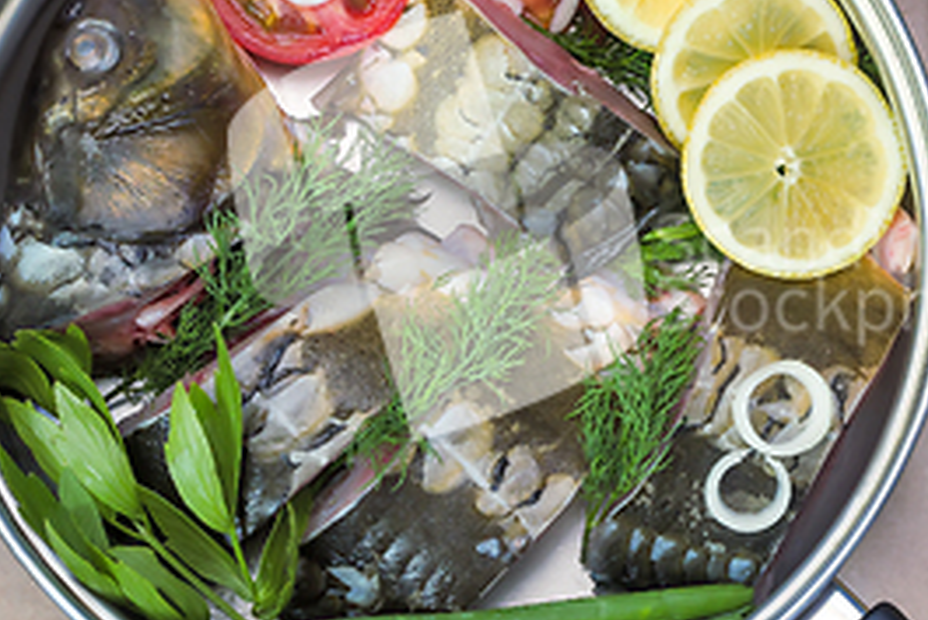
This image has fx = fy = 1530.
length estimate for the dill sprig located at (285, 239) - 4 in.
